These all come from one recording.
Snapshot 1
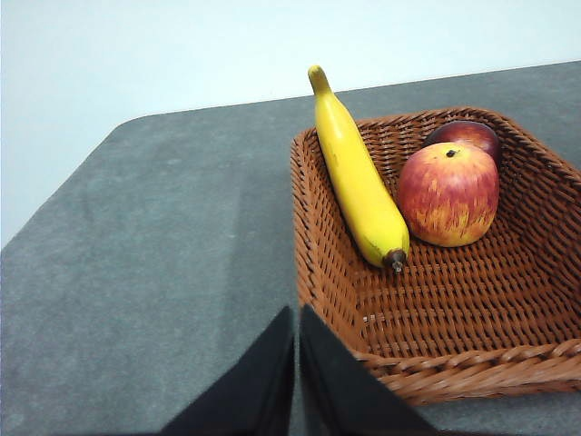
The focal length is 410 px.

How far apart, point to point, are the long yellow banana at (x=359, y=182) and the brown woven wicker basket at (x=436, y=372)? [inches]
6.9

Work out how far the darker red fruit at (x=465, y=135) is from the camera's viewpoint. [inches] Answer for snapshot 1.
12.9

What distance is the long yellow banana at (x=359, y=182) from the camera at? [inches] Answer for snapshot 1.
12.5

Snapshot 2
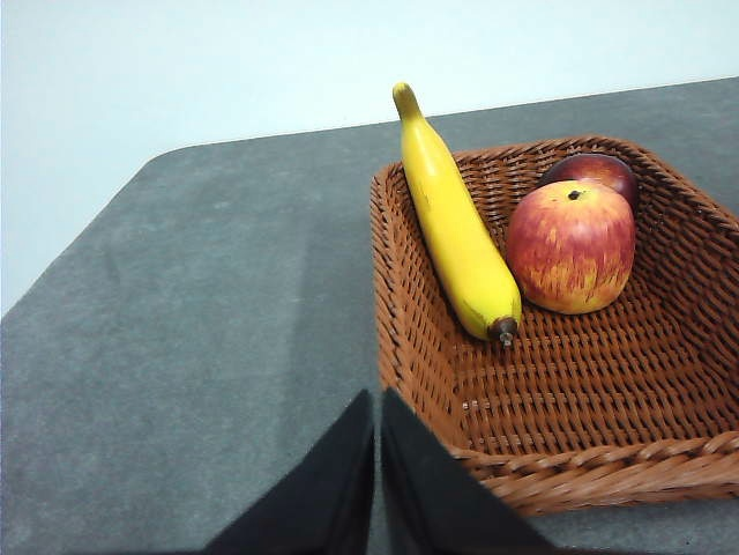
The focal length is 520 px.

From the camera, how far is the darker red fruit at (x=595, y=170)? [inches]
12.9

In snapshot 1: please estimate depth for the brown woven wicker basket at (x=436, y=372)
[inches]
6.7

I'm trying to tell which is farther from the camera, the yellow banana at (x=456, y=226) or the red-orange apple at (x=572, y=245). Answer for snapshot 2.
yellow banana

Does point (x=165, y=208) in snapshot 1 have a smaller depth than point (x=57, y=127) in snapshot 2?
Yes.

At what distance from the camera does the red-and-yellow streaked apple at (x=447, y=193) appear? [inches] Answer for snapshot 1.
10.9

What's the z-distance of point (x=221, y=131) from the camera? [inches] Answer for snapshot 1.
24.1

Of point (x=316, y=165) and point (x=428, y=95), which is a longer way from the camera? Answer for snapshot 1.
point (x=428, y=95)

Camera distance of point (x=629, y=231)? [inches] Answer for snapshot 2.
11.1

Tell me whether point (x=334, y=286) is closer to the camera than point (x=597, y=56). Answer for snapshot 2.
Yes.

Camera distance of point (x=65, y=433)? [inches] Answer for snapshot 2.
11.4

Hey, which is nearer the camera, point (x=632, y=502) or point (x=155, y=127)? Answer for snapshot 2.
point (x=632, y=502)

